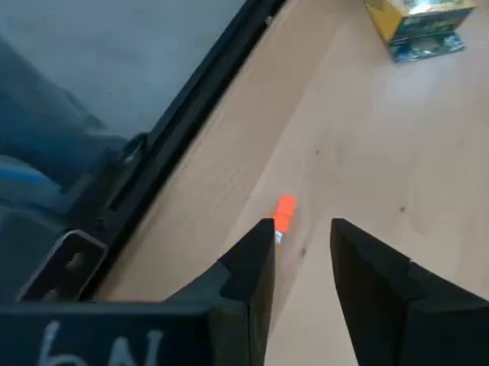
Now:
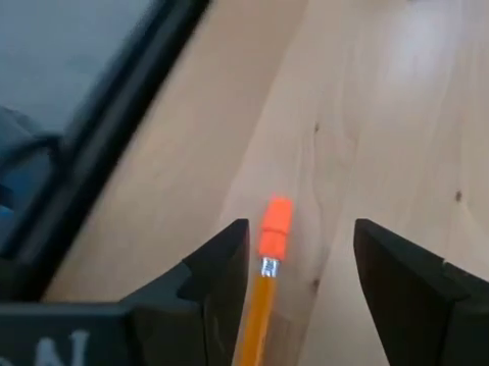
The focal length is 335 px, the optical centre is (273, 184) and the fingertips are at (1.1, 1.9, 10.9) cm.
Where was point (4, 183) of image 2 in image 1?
[121, 165]
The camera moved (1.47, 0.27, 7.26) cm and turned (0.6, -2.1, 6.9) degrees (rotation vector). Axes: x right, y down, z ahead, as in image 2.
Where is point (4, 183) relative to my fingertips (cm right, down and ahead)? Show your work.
In image 1: (121, 165)
Lens distortion: small
With the camera's turn undone = (121, 165) rotated by (-0.6, 2.1, -6.9) degrees = (135, 186)
Parallax in x = 135 - 4 = 131 px
Pixels from centre = 135 - 273 = -138 px
Depth = (focal length × move right - pixels from centre × move ahead) / parallax = (335 × 1.47 - (-138) × 7.26) / 131 = (492.45 - (-1001.88)) / 131 = 1494.33 / 131 = 11.4 cm
Right of the camera ≈ -9.3 cm
Down from the camera ≈ -0.1 cm
From the fingertips = (right, down, depth) - fingertips = (-9.3, -0.1, 11.4) - (1.1, 1.9, 10.9) = (-10.4, -2.0, 0.5) cm
Between the fingers? no
